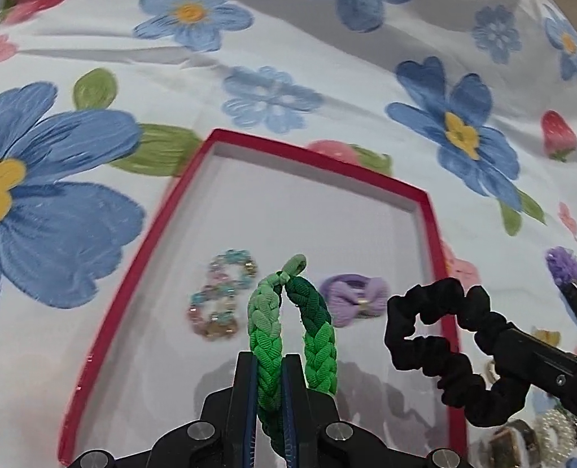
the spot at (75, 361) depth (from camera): 6.0 in
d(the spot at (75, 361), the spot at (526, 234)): 20.5 in
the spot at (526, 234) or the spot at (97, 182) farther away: the spot at (526, 234)
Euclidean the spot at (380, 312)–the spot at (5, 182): 12.0 in
